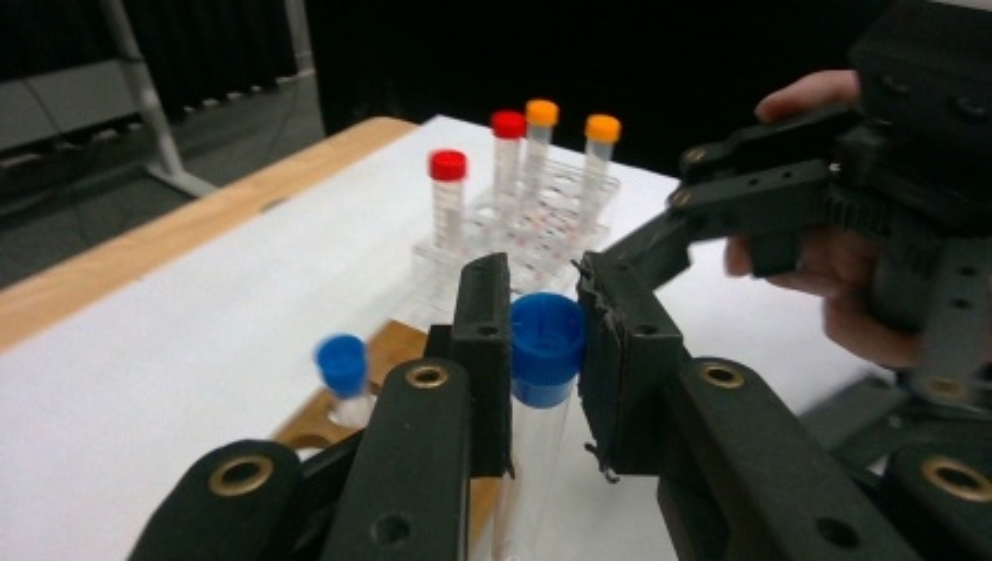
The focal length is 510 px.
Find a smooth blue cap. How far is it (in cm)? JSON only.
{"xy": [546, 314], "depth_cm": 9.2}
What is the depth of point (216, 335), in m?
0.333
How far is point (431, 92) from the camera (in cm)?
125.6
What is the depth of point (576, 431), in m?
0.290
